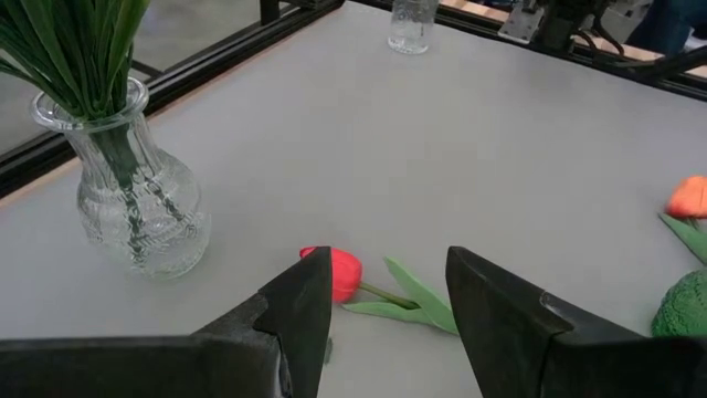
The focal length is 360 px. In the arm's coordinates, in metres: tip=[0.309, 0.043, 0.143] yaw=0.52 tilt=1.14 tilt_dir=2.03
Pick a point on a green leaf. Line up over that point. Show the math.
Green leaf: pixel (438, 311)
Going straight down, the gripper lands: below the image
Error right in the image ≈ 0.061 m
Error up in the image ≈ 0.057 m
Image right, in the arm's axes = (cos(yaw), sin(yaw)) = (cos(0.52), sin(0.52)) = (0.868, 0.497)
Image up, in the arm's axes = (-sin(yaw), cos(yaw)) = (-0.497, 0.868)
Move = error right × image right + error up × image up = 0.061 × (0.868, 0.497) + 0.057 × (-0.497, 0.868) = (0.025, 0.080) m
Target = tip + move = (0.309, 0.043) + (0.025, 0.080) = (0.334, 0.123) m
Length of the move = √(0.025² + 0.080²) = 0.084 m
Lined up before the move (within 0.02 m)? 0.084 ≥ 0.02, so no
